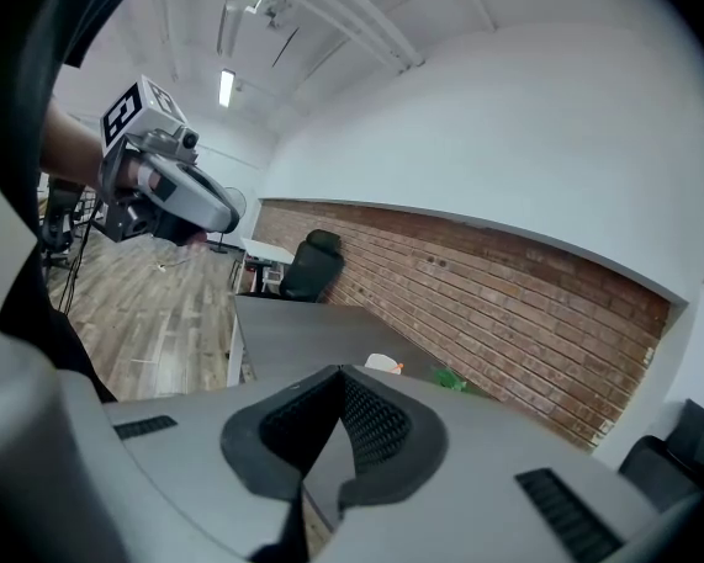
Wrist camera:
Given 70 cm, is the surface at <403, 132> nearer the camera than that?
no

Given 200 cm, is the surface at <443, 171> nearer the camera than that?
yes

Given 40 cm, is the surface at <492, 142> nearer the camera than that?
no

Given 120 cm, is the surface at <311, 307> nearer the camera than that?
yes

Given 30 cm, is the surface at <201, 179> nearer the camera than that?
yes

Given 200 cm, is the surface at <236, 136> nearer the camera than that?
no

